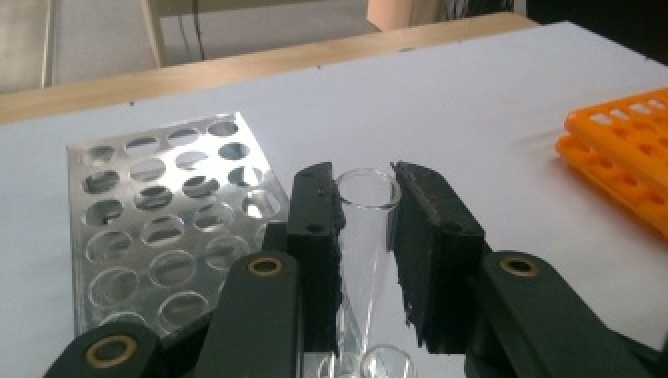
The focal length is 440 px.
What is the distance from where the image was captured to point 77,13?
231.6 cm

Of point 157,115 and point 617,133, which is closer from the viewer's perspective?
point 617,133

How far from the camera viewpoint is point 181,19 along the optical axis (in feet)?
4.845

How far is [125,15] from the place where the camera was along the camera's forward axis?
7.590 feet

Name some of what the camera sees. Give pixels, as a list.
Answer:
- clear glass tube (363, 245)

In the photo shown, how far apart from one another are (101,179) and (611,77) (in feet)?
1.761

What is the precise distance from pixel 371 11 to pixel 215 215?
227.9 centimetres

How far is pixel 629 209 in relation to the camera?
33.9 centimetres

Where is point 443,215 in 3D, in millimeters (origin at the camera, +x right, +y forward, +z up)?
(21, 86, -5)

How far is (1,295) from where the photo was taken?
0.248m

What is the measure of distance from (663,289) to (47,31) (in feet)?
8.552

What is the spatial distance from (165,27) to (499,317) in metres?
1.723

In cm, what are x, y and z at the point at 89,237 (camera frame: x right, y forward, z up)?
(-11.1, 19.2, -2.2)

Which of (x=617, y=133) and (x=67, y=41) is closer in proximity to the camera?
(x=617, y=133)

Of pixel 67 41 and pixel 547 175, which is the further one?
pixel 67 41

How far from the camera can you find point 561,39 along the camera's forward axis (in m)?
0.583

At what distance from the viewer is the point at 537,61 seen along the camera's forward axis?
53.0 centimetres

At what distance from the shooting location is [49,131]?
37.0 centimetres
